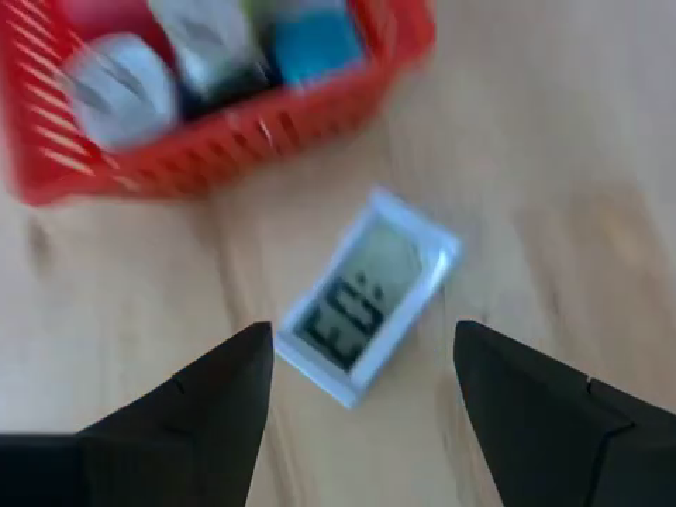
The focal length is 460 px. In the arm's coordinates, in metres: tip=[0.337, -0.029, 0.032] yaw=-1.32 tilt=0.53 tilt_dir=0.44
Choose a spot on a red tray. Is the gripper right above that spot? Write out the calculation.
Red tray: at (209, 134)
Where the gripper would land: (369, 336)
Gap right in the picture ≈ -0.035 m
Gap up in the picture ≈ 0.047 m
Picture right, in the arm's axes = (cos(yaw), sin(yaw)) = (cos(-1.32), sin(-1.32)) = (0.248, -0.969)
Picture up, in the arm's axes = (-sin(yaw), cos(yaw)) = (0.969, 0.248)
Move = gap right × picture right + gap up × picture up = -0.035 × (0.248, -0.969) + 0.047 × (0.969, 0.248) = (0.037, 0.046) m
Target = tip + move = (0.337, -0.029) + (0.037, 0.046) = (0.374, 0.017) m
Length of the move = √(0.037² + 0.046²) = 0.059 m
Lined up (within 0.02 m)? 0.059 ≥ 0.02, so no
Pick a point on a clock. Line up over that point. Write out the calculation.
Clock: at (366, 297)
Where the gripper would land: (369, 336)
Gap right in the picture ≈ 0.000 m
Gap up in the picture ≈ 0.012 m
Picture right, in the arm's axes = (cos(yaw), sin(yaw)) = (cos(-1.32), sin(-1.32)) = (0.248, -0.969)
Picture up, in the arm's axes = (-sin(yaw), cos(yaw)) = (0.969, 0.248)
Move = gap right × picture right + gap up × picture up = 0.000 × (0.248, -0.969) + 0.012 × (0.969, 0.248) = (0.012, 0.003) m
Target = tip + move = (0.337, -0.029) + (0.012, 0.003) = (0.349, -0.026) m
Length of the move = √(0.012² + 0.003²) = 0.012 m
Lined up before moving (within 0.02 m)? 0.012 < 0.02, so yes
